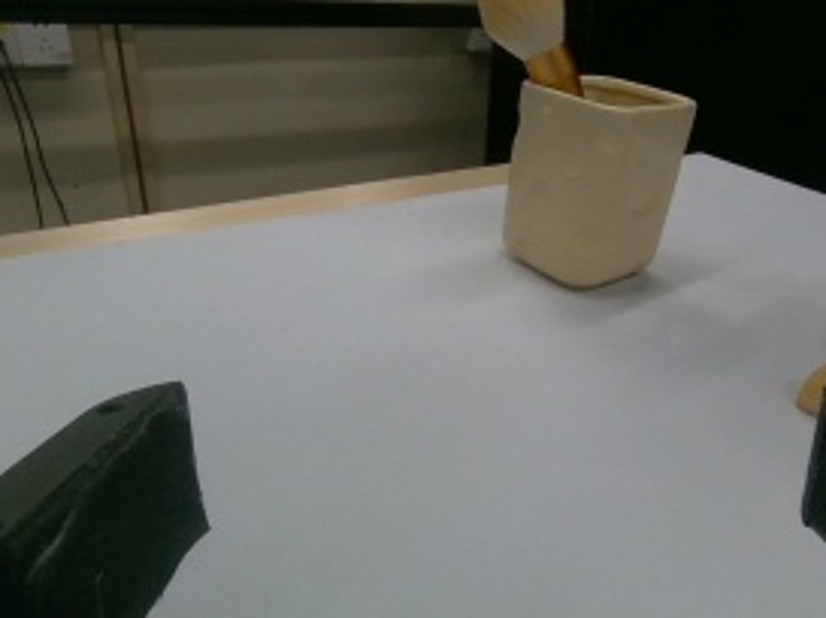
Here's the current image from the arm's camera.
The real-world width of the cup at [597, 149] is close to 96 mm.
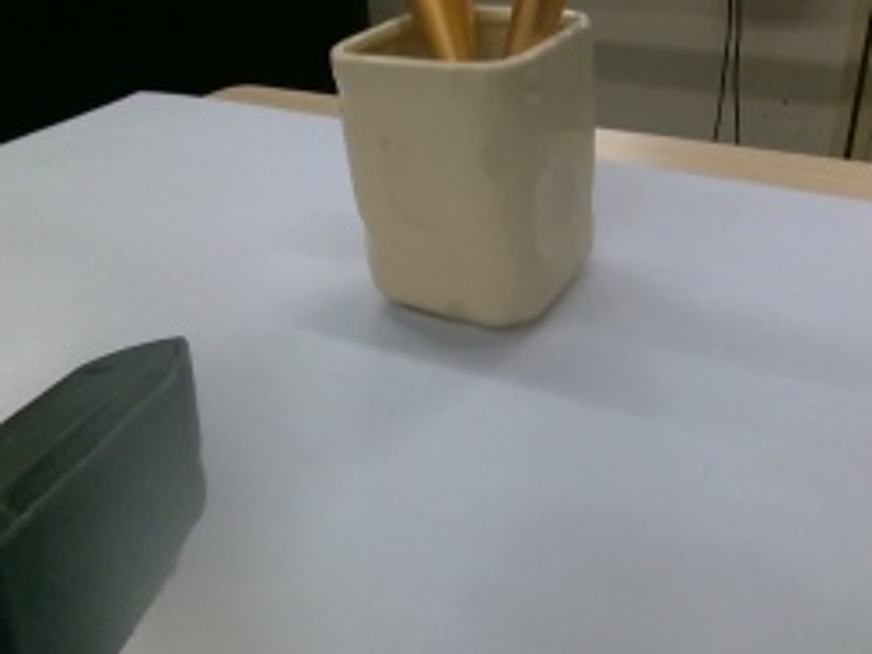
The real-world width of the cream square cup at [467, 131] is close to 96 mm.
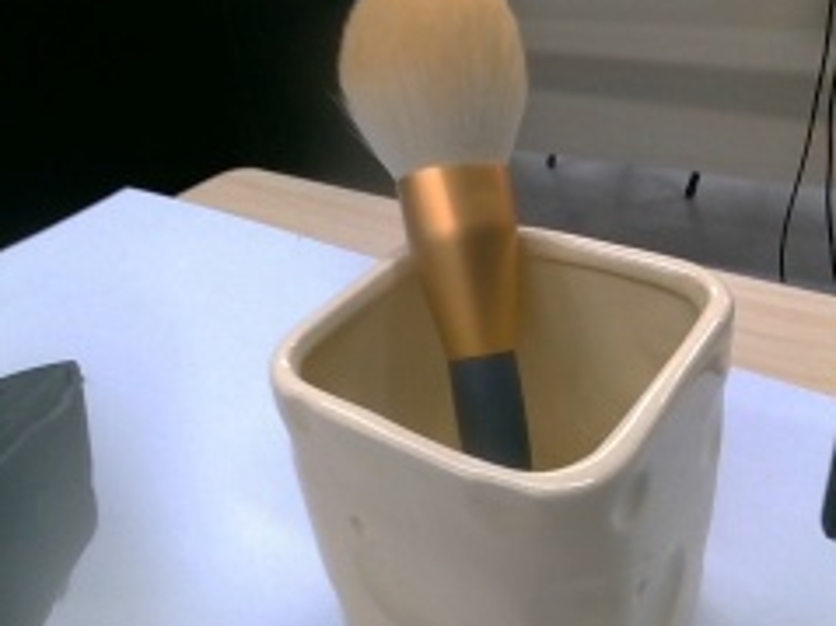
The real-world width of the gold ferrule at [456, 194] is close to 23 mm.
